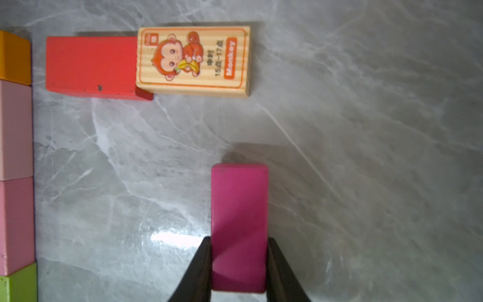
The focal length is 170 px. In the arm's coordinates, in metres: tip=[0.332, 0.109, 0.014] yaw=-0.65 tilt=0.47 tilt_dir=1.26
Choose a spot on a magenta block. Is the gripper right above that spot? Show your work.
Magenta block: at (239, 181)
Going straight down, the gripper lands at: (240, 247)
Offset right in the picture ~ 0.001 m
Offset up in the picture ~ 0.037 m
Picture right, in the arm's axes = (cos(yaw), sin(yaw)) = (cos(-0.65), sin(-0.65)) = (0.796, -0.605)
Picture up, in the arm's axes = (-sin(yaw), cos(yaw)) = (0.605, 0.796)
Move = offset right * picture right + offset up * picture up = 0.001 * (0.796, -0.605) + 0.037 * (0.605, 0.796) = (0.023, 0.029) m
Goal = tip + move = (0.332, 0.109) + (0.023, 0.029) = (0.355, 0.138) m
Distance to move = sqrt(0.023**2 + 0.029**2) = 0.037 m
Lined up (within 0.02 m)? 0.037 >= 0.02, so no
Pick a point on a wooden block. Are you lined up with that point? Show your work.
Wooden block: at (190, 60)
Going straight down, the gripper lands at: (240, 247)
Offset right in the picture ~ -0.025 m
Offset up in the picture ~ 0.093 m
Picture right, in the arm's axes = (cos(yaw), sin(yaw)) = (cos(-0.65), sin(-0.65)) = (0.796, -0.605)
Picture up, in the arm's axes = (-sin(yaw), cos(yaw)) = (0.605, 0.796)
Move = offset right * picture right + offset up * picture up = -0.025 * (0.796, -0.605) + 0.093 * (0.605, 0.796) = (0.036, 0.089) m
Goal = tip + move = (0.332, 0.109) + (0.036, 0.089) = (0.368, 0.198) m
Distance to move = sqrt(0.036**2 + 0.089**2) = 0.096 m
Lined up (within 0.02 m)? 0.096 >= 0.02, so no
